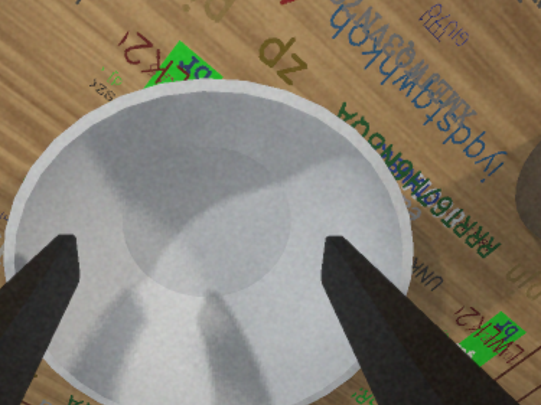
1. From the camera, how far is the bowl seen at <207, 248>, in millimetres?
That's 145 millimetres.
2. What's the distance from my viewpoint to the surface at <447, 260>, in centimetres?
Its depth is about 17.2 centimetres.
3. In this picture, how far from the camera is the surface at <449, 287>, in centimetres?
Roughly 17.8 centimetres.
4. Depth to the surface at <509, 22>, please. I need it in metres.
The surface at <509, 22> sits about 0.134 metres away.
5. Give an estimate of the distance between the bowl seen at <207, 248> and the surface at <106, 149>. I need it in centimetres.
The distance is about 5.6 centimetres.
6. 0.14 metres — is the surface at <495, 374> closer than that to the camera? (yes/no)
No.
